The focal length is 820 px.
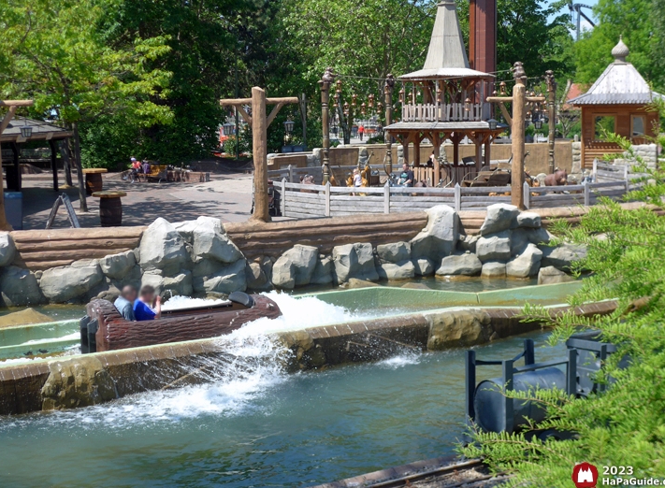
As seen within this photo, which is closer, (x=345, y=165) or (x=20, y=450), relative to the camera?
(x=20, y=450)

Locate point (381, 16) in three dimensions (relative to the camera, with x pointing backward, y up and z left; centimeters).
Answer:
(-3675, 1024, -219)

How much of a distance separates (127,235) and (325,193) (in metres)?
5.68

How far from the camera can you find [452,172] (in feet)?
75.0

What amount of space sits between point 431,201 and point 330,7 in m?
20.9

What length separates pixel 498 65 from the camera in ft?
140

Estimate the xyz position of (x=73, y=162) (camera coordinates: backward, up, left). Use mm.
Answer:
(-33210, 3319, 10506)

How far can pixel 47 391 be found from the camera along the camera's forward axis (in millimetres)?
9490

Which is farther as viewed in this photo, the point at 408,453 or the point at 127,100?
the point at 127,100

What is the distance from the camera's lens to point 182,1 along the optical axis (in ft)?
119

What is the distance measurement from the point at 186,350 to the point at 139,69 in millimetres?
15978

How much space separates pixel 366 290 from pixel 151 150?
77.4ft

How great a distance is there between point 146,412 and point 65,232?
22.4 feet

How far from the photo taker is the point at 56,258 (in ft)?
49.8

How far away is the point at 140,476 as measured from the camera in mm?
8050

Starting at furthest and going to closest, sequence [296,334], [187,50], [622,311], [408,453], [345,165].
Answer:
[187,50] → [345,165] → [296,334] → [408,453] → [622,311]

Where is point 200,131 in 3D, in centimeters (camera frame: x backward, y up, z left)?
(-3732, 514, 601)

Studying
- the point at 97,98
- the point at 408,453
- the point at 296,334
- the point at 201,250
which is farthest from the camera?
the point at 97,98

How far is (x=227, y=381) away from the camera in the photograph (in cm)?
1048

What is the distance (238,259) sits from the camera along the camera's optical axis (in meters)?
16.1

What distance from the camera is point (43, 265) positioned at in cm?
1511

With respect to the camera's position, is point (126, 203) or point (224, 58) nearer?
point (126, 203)

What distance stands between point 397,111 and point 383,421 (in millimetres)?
34981
